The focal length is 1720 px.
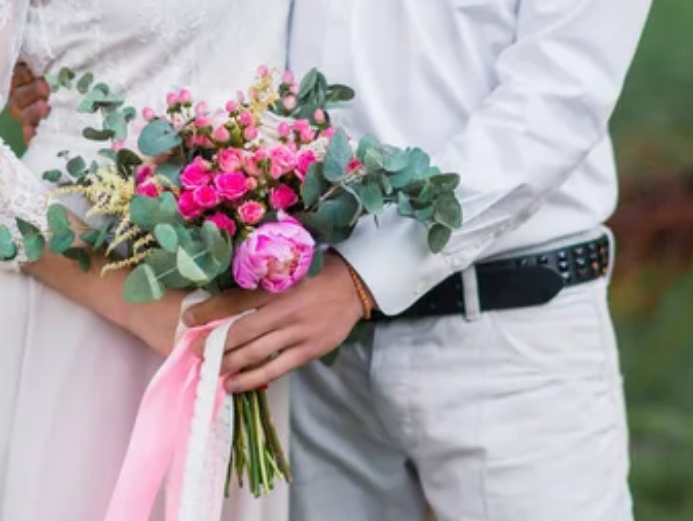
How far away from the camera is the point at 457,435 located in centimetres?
209

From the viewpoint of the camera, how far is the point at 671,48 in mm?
7040

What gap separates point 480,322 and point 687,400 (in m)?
3.29

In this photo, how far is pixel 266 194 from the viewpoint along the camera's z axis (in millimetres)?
1819

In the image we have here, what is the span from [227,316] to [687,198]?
345cm

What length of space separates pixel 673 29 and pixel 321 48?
5238 mm

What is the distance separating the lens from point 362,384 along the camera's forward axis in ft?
7.11

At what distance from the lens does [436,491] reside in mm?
2162

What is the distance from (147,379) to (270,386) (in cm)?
16

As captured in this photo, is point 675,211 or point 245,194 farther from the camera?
point 675,211

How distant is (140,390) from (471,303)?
43 centimetres

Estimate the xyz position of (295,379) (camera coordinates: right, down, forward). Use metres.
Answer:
(-0.07, 0.15, 2.22)

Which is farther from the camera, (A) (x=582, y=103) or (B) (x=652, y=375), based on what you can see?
(B) (x=652, y=375)

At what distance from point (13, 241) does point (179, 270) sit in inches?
11.0

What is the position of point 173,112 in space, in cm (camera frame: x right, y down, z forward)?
(-19, -16, 186)

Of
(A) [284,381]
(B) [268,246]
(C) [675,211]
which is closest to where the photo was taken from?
(B) [268,246]

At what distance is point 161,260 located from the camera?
1785mm

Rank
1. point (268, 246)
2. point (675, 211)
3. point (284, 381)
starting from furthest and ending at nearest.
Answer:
point (675, 211) > point (284, 381) > point (268, 246)

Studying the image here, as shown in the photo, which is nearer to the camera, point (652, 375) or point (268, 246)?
point (268, 246)

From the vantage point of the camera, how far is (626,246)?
529 centimetres

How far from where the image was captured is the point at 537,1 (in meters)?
2.00

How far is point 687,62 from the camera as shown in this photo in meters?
6.93

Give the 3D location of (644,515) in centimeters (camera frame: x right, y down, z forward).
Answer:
(78, 67, 450)
